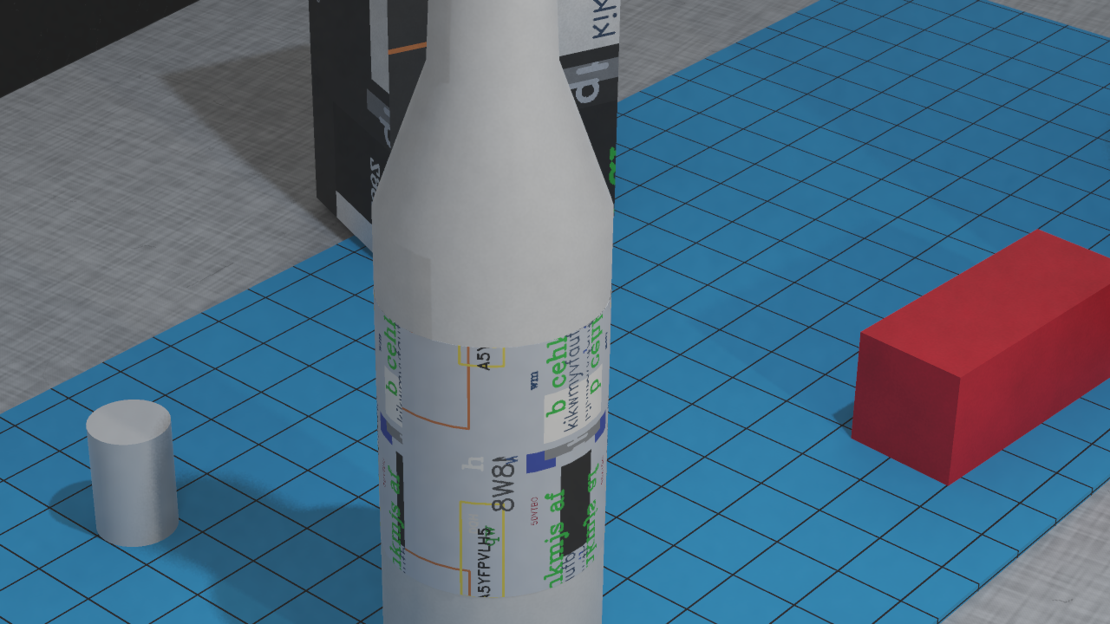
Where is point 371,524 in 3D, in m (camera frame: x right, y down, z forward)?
(-0.054, 0.063, 0.721)

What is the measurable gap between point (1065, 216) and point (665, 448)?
22.1cm

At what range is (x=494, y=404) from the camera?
59.5 centimetres

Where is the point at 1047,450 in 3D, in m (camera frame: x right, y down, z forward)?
(0.154, 0.043, 0.760)

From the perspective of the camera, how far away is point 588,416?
61.2cm

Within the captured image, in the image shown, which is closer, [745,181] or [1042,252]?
[1042,252]

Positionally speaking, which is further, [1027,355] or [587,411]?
[1027,355]

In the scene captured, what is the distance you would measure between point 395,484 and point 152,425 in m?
0.109

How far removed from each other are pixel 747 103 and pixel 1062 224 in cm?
14.8

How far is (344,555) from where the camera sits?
0.708 meters

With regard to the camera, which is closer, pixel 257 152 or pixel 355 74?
pixel 355 74

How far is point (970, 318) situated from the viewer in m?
0.753

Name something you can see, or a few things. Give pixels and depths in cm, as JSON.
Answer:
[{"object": "block", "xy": [984, 357], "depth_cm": 73.3}]

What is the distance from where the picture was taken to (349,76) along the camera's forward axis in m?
0.844

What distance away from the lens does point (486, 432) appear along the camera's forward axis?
23.59 inches

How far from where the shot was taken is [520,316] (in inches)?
22.98

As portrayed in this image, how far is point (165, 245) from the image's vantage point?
873 millimetres

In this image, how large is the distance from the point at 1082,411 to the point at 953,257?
0.105m
